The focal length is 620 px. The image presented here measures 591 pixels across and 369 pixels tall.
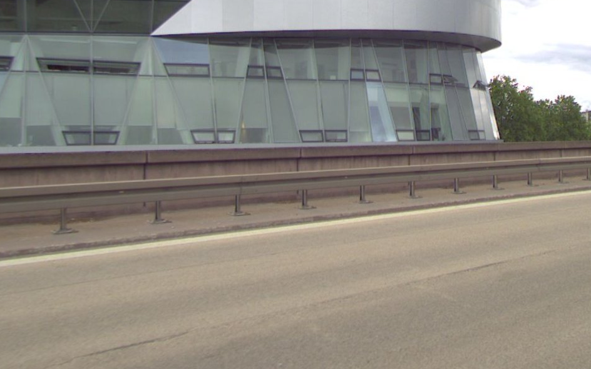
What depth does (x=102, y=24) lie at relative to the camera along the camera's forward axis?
33211 mm

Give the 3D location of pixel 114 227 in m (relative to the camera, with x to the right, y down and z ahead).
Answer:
(-2.47, 0.55, 9.02)

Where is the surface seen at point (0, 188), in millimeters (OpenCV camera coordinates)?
(-3591, 20, 8103)

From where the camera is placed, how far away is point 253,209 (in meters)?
10.6

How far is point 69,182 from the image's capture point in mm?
8546

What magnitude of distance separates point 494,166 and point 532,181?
1.96 metres

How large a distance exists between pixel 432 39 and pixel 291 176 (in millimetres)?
32049

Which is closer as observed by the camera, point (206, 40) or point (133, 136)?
point (133, 136)

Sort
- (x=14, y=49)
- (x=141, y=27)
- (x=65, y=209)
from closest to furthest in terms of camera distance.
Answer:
(x=65, y=209), (x=14, y=49), (x=141, y=27)

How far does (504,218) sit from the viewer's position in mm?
9718

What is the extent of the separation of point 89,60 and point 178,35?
4848 millimetres

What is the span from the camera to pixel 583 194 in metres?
12.7

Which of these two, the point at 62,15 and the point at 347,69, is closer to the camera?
the point at 62,15

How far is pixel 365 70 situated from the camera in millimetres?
36829

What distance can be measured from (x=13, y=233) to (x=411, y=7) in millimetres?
31895

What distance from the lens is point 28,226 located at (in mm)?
9092

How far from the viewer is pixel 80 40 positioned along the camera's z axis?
32.9 metres

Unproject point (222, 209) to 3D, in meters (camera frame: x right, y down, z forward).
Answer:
(-1.19, 0.38, 10.73)

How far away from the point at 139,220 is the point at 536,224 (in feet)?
19.4

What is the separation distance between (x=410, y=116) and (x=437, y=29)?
18.6 ft

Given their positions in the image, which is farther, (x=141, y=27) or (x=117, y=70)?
(x=117, y=70)

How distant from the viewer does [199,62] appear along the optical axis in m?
34.4

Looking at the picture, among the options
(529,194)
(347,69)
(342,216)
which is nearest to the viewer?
(342,216)
